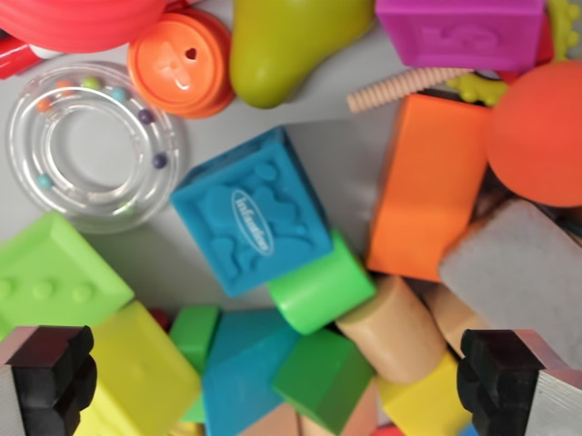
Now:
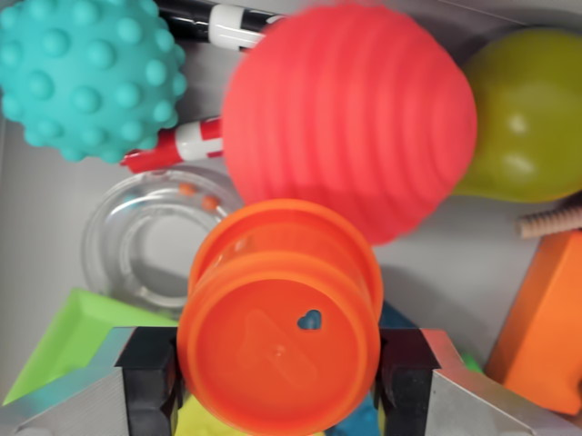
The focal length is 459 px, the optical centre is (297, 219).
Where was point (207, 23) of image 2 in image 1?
out of view
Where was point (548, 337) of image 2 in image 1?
[403, 204]
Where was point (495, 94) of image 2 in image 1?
out of view
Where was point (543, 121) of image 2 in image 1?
out of view
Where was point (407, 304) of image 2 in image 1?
hidden
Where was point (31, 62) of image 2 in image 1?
out of view
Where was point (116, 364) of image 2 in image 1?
on the gripper
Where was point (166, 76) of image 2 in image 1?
out of view
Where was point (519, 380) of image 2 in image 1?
[382, 249]
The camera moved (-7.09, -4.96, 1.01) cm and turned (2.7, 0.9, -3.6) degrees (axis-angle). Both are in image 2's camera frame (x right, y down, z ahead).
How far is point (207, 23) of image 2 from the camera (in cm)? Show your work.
In image 1: out of view, so can't triangulate
Depth by eye ~ 18.9 cm
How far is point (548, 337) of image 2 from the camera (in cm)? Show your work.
In image 1: (403, 204)
Lens distortion: small
Without the rotation = (403, 204) rotated by (-2.7, -0.9, 3.6) degrees = (395, 232)
Disparity in x = 395 - 548 = -153 px
Pixels from centre = 395 - 297 = 98 px
Depth = (focal length * move right - pixels from centre * move ahead) / disparity = (459 * (-7.09) - 98 * 1.01) / (-153) = (-3254.31 - 98.98) / (-153) = -3353.29 / (-153) = 21.9 cm
